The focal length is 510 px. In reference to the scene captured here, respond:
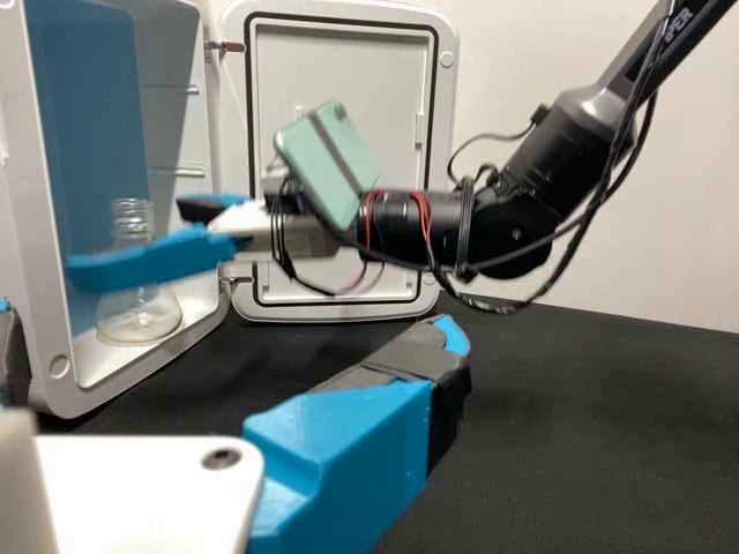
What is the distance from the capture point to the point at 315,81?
22.00 inches

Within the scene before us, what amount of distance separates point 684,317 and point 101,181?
74.0cm

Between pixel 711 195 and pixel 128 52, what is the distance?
0.687 m

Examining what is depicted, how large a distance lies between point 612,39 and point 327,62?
0.343 metres

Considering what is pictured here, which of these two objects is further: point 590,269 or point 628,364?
point 590,269

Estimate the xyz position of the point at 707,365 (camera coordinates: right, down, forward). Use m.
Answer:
(0.374, 0.095, 0.576)

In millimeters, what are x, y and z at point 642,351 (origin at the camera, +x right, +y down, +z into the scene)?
(317, 84, 601)

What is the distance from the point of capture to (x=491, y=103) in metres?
0.676

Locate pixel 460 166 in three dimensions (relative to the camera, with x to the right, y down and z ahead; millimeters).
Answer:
(128, -153, 707)

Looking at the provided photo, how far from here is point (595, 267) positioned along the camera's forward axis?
0.701m

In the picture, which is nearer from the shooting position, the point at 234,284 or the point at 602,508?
the point at 602,508

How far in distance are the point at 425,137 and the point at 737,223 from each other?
0.401m

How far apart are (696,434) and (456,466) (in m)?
0.222

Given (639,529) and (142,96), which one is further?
(142,96)

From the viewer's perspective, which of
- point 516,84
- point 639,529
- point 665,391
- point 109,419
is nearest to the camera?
point 639,529

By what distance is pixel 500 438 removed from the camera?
1.407 feet

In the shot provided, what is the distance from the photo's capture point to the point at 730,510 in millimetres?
361

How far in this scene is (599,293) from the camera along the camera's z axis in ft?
2.326

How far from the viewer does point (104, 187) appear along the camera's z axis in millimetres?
581

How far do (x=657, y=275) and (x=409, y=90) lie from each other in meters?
0.405

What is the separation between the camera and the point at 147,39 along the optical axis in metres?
0.530

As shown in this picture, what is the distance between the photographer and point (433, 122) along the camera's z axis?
0.589m

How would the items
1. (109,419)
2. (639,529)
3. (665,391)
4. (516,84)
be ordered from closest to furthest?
(639,529), (109,419), (665,391), (516,84)
